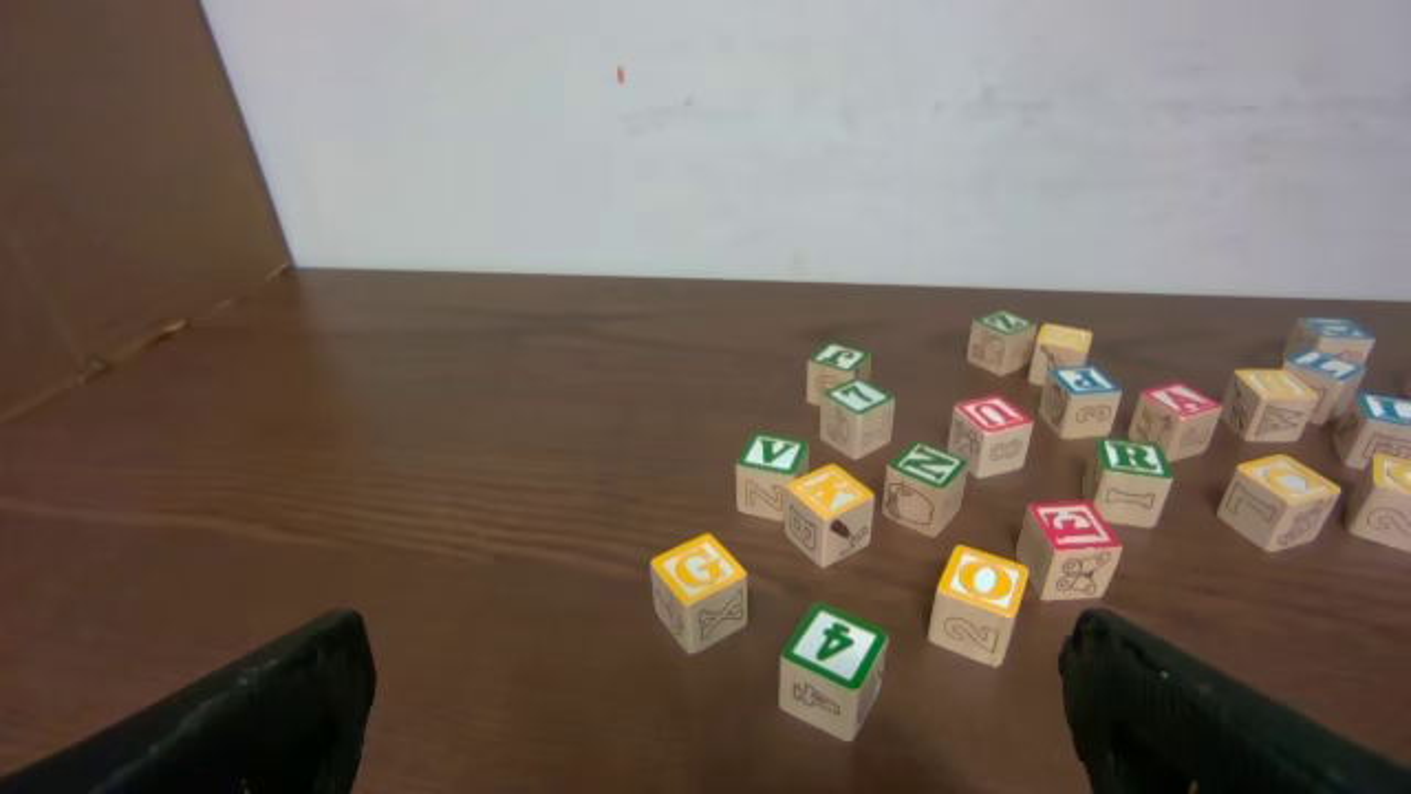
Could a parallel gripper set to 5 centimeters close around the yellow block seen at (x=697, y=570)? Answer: yep
